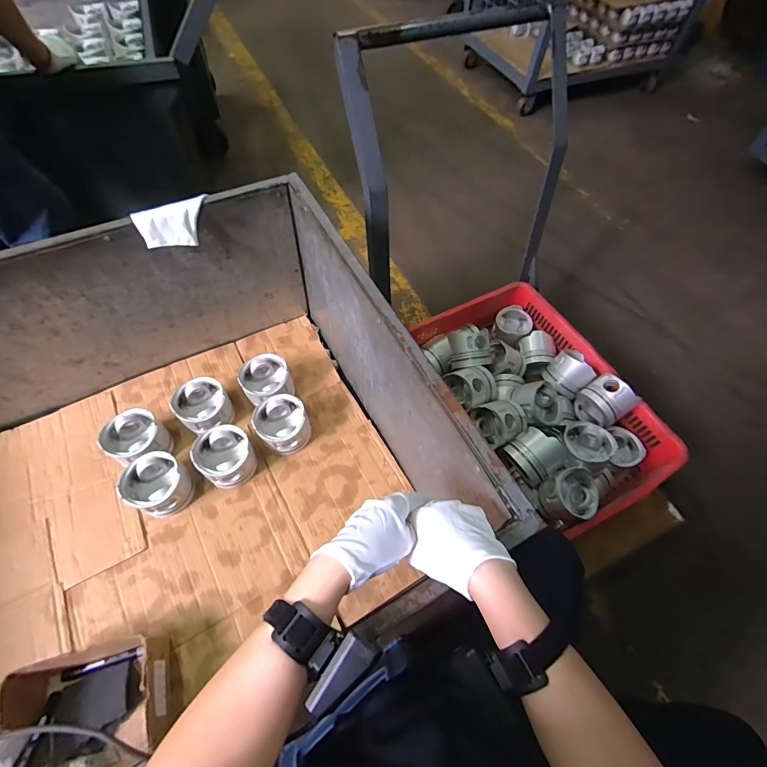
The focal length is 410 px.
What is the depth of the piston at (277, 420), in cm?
86.3
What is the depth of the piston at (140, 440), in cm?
82.5
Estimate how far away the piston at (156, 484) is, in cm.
78.2
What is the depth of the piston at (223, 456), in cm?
81.6
